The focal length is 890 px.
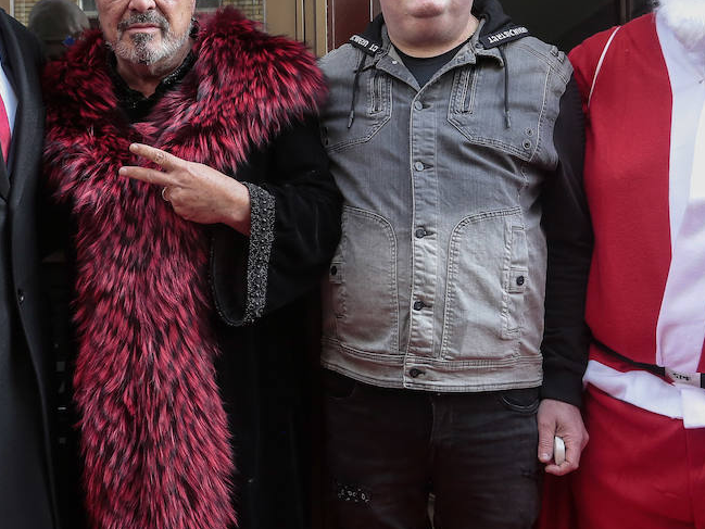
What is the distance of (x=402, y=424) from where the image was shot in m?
2.31

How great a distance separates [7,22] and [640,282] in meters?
1.73

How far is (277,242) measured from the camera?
6.92ft

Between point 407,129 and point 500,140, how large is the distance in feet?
0.75

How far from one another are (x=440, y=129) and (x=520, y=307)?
0.49m

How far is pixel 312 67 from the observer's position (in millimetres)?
2218

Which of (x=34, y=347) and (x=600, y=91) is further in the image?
(x=600, y=91)

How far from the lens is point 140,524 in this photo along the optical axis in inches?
80.7

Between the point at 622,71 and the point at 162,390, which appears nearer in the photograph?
the point at 162,390

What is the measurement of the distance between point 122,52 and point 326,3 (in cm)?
110

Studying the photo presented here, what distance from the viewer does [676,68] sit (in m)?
2.37

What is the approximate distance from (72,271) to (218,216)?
1.39 feet

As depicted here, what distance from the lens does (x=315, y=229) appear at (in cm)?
217

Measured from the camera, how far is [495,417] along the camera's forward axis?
230 centimetres

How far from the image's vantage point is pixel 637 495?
235cm

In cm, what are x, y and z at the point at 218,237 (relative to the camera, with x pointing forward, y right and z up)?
(212, -32, 7)

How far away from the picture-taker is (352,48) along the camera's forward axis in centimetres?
251

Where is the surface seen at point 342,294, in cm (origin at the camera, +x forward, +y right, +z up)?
(233, -3, -8)

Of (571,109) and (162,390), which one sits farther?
(571,109)

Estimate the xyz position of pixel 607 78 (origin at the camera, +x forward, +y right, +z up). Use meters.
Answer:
(2.46, 0.67, 0.50)

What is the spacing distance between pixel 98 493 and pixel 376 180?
3.40 ft
